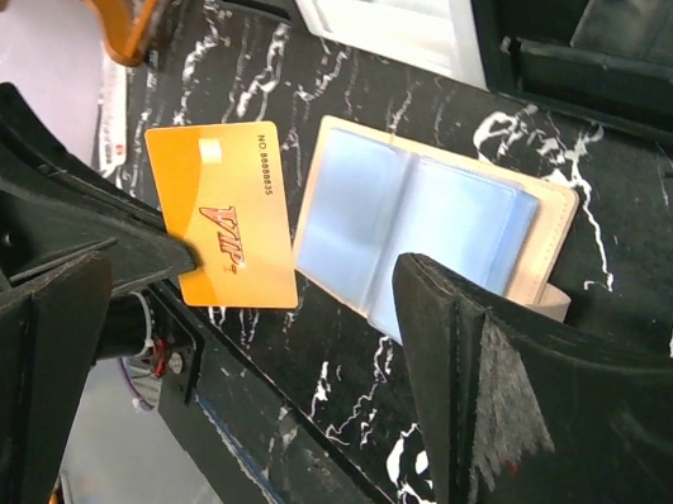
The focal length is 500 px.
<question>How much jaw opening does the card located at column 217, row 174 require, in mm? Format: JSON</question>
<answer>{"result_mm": 52}</answer>
